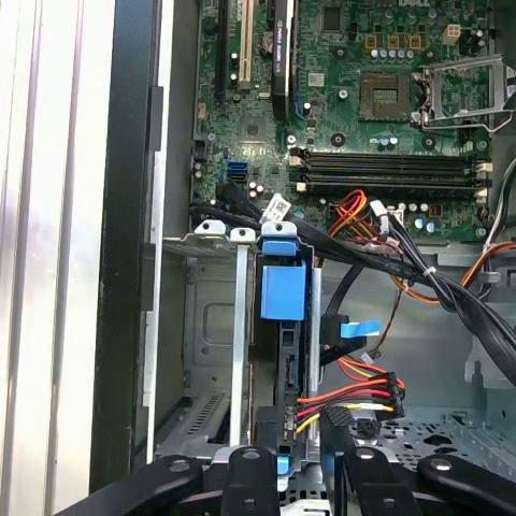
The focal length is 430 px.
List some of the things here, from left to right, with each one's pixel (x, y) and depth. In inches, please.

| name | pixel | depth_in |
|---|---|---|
| blue plastic latch | [277, 246] | 8.1 |
| blue plastic latch | [282, 461] | 8.1 |
| blue plastic latch | [283, 290] | 8.3 |
| green motherboard | [355, 62] | 14.0 |
| blue plastic latch | [371, 327] | 7.8 |

